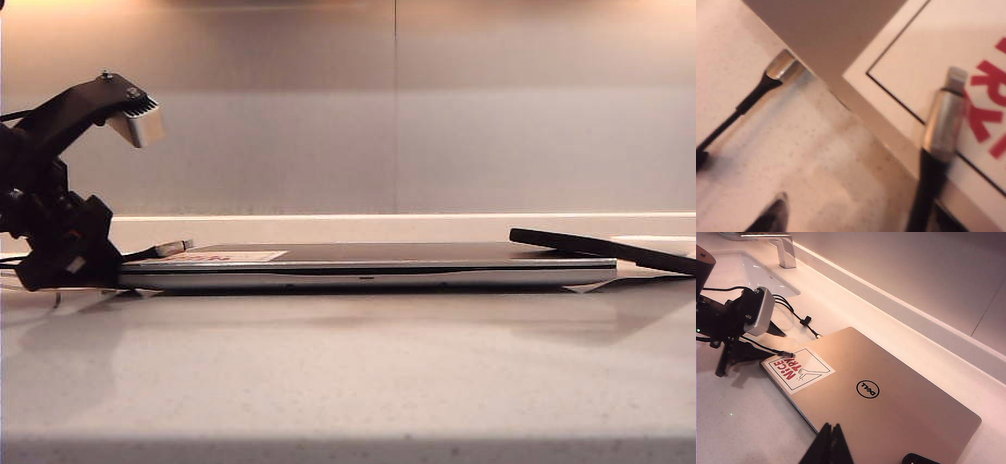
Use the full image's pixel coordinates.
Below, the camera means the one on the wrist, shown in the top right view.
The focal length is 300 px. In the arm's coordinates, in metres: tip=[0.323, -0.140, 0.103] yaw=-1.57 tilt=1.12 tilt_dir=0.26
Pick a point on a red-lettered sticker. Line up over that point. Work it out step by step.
Red-lettered sticker: pixel (1002, 92)
Going straight down, the gripper lands at: (895, 220)
Offset right in the image: about 0.048 m
Offset up in the image: about 0.032 m
Image right, in the arm's axes = (cos(yaw), sin(yaw)) = (cos(-1.57), sin(-1.57)) = (0.001, -1.000)
Image up, in the arm's axes = (-sin(yaw), cos(yaw)) = (1.000, 0.001)
Move = offset right * image right + offset up * image up = 0.048 * (0.001, -1.000) + 0.032 * (1.000, 0.001) = (0.032, -0.048) m
New position = tip + move = (0.323, -0.140) + (0.032, -0.048) = (0.355, -0.188) m
Length of the move = sqrt(0.032^2 + (-0.048)^2) = 0.058 m
Lined up to begin with (within 0.02 m)? 0.058 >= 0.02, so no
